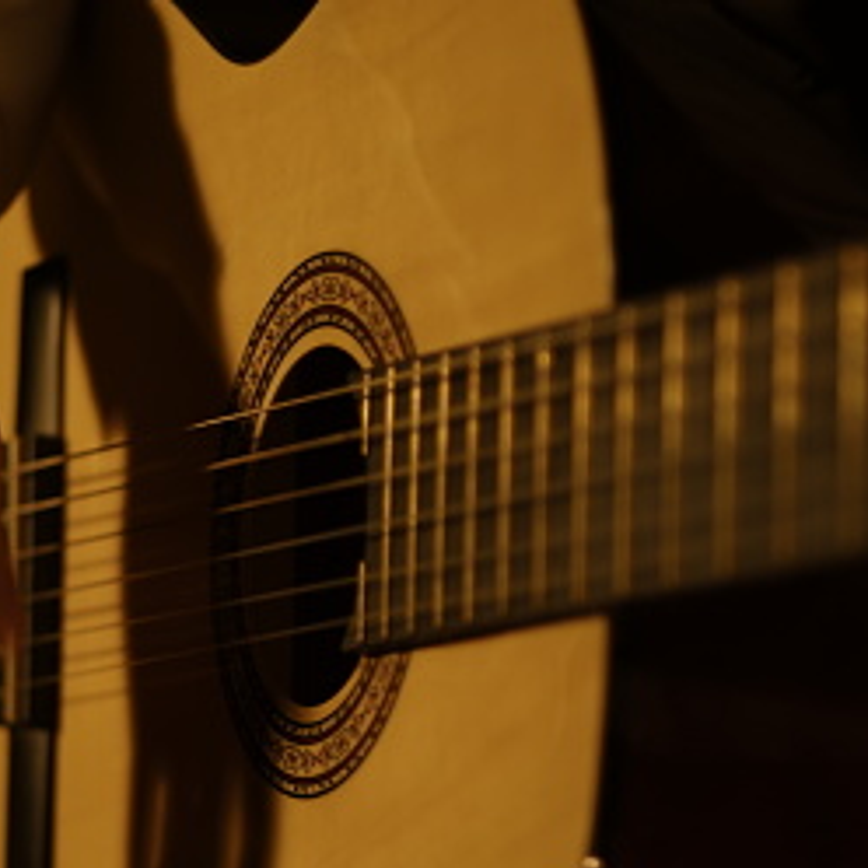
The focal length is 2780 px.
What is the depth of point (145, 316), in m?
0.720
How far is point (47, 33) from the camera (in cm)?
75.6
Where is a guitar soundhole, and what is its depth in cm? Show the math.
Pixel: (299, 526)
Edges: (292, 792), (313, 260)
Size in the image = sqrt((313 - 292)^2 + (792 - 260)^2) = 532 px
Real size ≈ 12.5 cm
Distance from the camera = focal length * real size / size in the image = 2780 * 12.5 / 532 = 65.3 cm
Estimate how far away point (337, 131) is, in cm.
65.0
